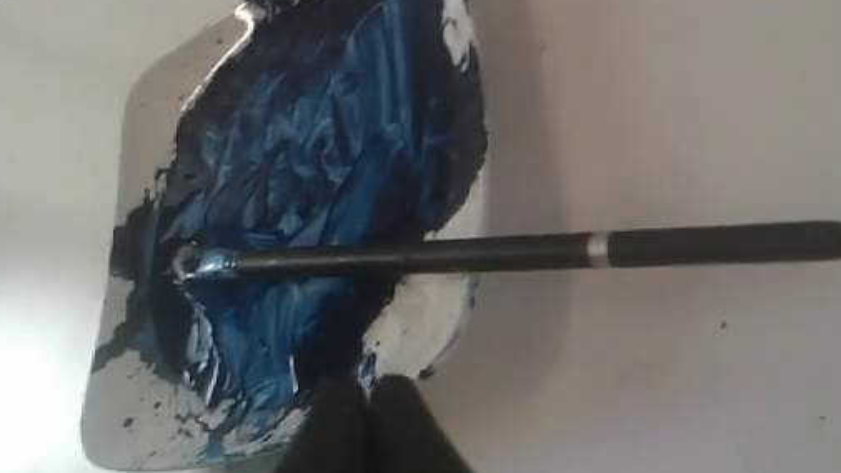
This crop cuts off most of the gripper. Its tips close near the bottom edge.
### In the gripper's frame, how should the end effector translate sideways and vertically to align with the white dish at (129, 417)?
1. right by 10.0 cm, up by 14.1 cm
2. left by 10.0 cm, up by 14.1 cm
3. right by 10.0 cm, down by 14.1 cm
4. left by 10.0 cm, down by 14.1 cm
4.

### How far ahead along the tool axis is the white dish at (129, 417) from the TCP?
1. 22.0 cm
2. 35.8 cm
1.

